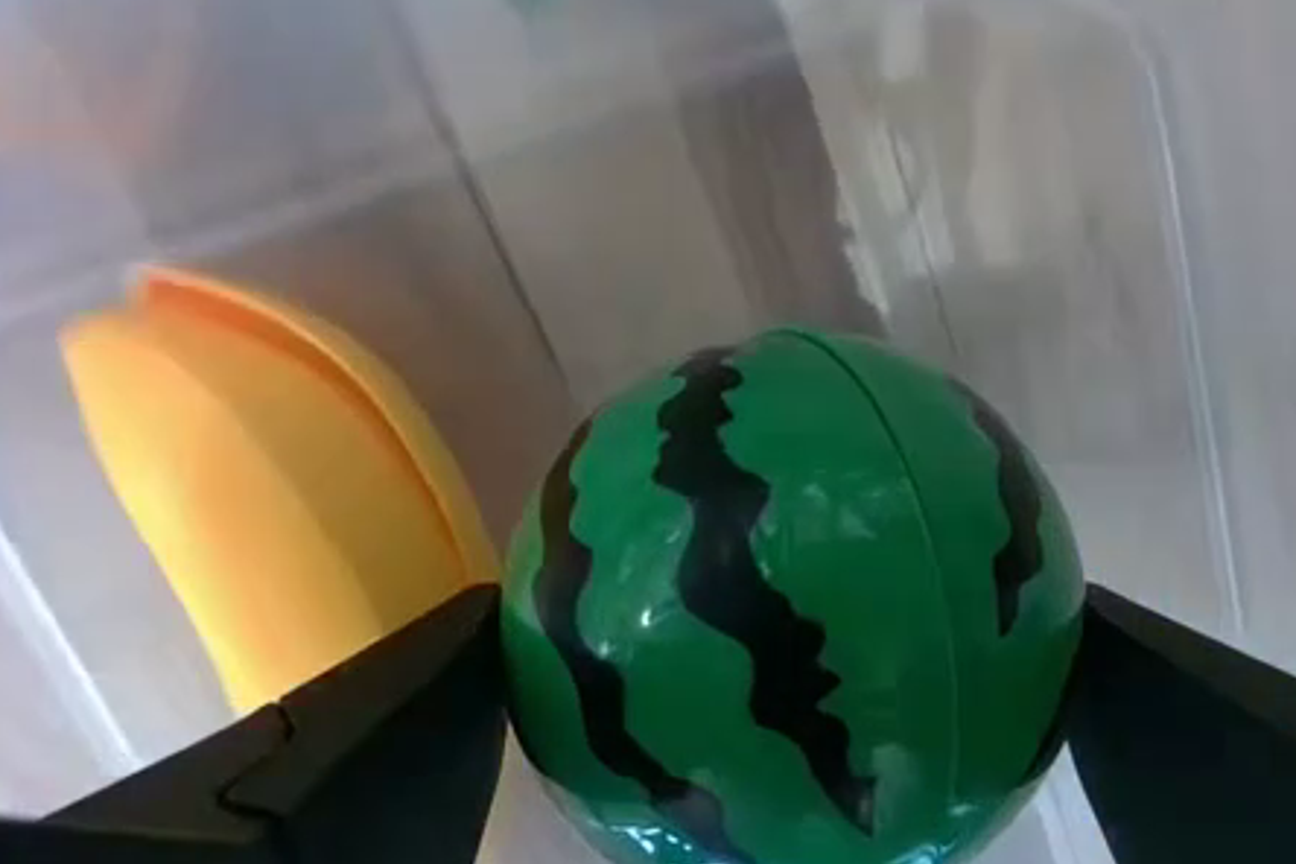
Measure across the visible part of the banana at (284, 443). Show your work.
True size ≈ 3.5 cm
Edge pixels: (134, 525), (401, 380)
Apparent size = √((401 − 134)² + (525 − 380)²) = 304 px
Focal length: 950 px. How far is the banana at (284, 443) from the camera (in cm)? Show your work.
Distance from the camera = focal length × true size ÷ apparent size = 950 × 3.5 ÷ 304 = 10.9 cm
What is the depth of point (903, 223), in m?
0.127
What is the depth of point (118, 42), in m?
0.116
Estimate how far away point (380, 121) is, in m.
0.120
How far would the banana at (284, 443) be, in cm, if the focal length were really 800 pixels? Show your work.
Distance from the camera = focal length × true size ÷ apparent size = 800 × 3.5 ÷ 304 = 9.2 cm
